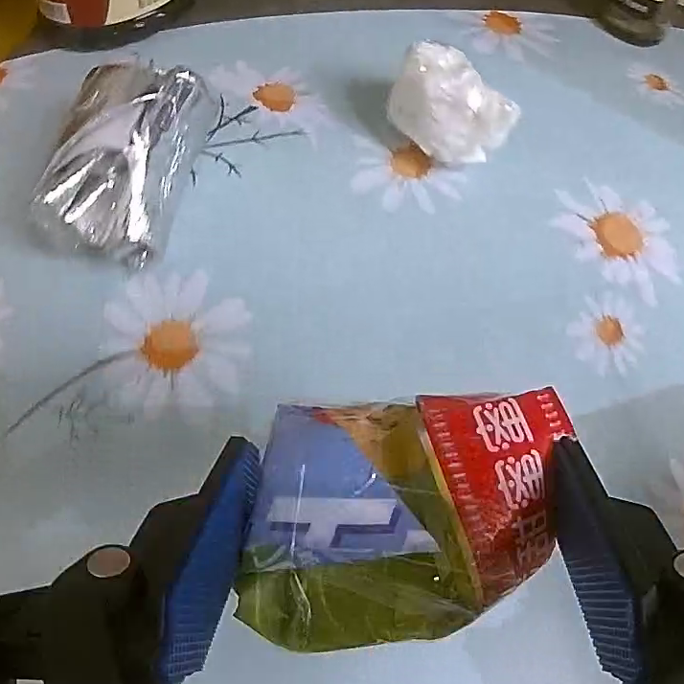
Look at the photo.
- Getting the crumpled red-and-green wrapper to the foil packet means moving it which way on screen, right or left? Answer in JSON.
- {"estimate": "left"}
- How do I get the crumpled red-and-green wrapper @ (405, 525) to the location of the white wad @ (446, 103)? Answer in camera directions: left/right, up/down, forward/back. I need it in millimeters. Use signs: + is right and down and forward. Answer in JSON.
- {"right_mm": 17, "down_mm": -120, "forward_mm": 138}
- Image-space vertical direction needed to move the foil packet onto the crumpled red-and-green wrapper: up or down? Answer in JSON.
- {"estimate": "down"}
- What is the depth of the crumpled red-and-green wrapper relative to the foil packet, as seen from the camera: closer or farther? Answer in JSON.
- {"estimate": "closer"}
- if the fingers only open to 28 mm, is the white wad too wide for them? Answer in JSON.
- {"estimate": true}
